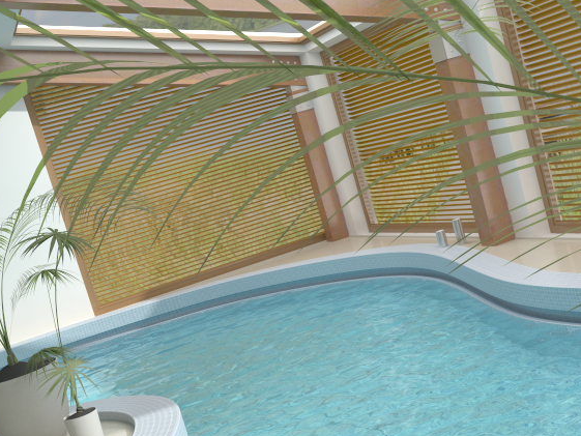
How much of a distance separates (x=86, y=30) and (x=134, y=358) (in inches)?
196

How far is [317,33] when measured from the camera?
1393 centimetres

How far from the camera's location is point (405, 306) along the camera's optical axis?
32.7 ft

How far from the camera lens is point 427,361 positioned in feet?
24.8

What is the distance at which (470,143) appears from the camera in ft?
34.2

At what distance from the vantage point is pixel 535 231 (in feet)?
33.7

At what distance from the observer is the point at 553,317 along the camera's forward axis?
7750 millimetres

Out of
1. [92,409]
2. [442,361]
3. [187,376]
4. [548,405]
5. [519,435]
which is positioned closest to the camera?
[519,435]

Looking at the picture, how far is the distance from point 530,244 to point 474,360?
312 cm

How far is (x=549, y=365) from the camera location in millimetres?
6576

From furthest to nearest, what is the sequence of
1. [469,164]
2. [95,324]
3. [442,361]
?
1. [95,324]
2. [469,164]
3. [442,361]

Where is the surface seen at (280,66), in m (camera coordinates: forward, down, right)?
(0.48, -0.08, -0.01)

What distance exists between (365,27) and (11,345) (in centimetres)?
677

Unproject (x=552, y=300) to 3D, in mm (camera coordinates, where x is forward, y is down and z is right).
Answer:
(7527, 688, 2182)

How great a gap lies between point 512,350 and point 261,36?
27.7ft

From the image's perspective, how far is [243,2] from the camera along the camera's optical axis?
9569mm

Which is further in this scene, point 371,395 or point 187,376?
point 187,376

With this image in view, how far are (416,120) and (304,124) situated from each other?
8.42ft

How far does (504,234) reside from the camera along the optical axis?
416 inches

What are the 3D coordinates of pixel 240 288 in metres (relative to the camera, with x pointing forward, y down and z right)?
(13.50, 1.04, -0.73)

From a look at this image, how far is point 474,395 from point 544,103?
190 inches

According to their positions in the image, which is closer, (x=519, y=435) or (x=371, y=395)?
(x=519, y=435)
